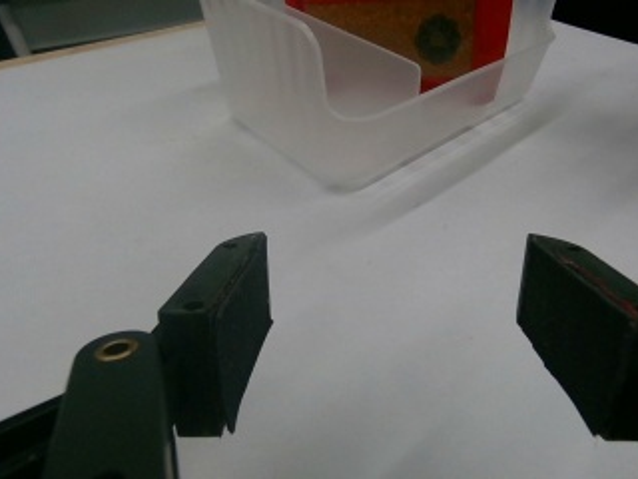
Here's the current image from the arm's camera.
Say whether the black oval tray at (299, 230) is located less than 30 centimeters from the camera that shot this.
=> I don't see the black oval tray anywhere in the frame.
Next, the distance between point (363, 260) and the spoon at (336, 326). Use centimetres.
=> I can't answer that: there isn't a spoon in the photo.
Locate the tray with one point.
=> (329, 140)
